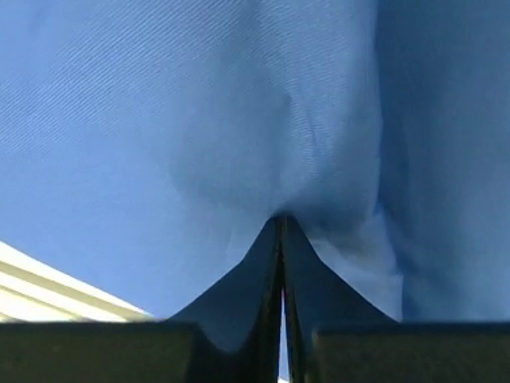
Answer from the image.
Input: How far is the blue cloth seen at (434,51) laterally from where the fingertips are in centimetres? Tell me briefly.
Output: 4.1 cm right or so.
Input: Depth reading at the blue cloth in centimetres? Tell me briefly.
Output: About 13.9 cm from the camera.
